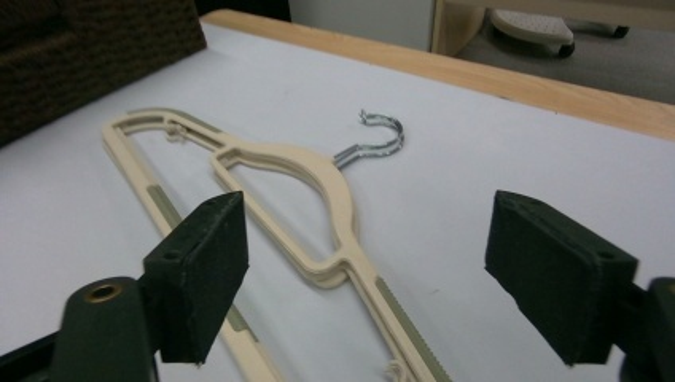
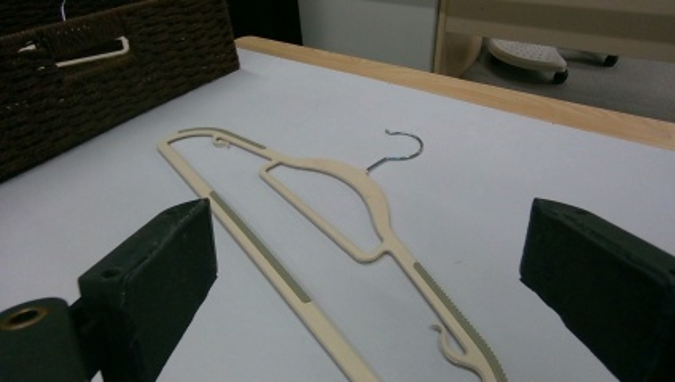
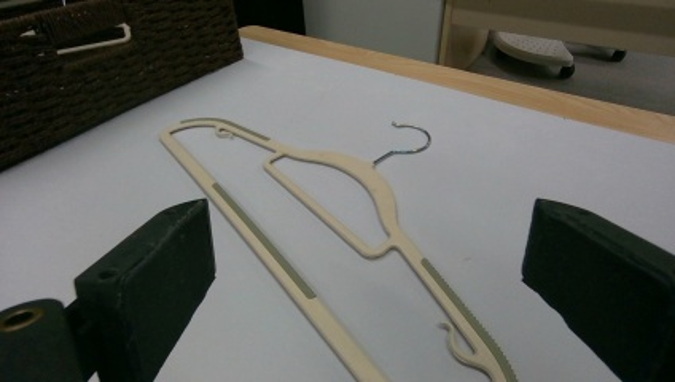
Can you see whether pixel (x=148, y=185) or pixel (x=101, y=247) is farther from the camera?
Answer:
pixel (x=148, y=185)
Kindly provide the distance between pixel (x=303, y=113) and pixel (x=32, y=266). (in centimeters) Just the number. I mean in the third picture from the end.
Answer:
24.6
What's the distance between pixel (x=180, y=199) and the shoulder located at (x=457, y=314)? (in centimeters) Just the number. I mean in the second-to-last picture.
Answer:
25.4
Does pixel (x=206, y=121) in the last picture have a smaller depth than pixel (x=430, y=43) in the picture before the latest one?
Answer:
yes
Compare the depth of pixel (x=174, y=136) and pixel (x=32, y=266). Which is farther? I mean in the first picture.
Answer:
pixel (x=174, y=136)
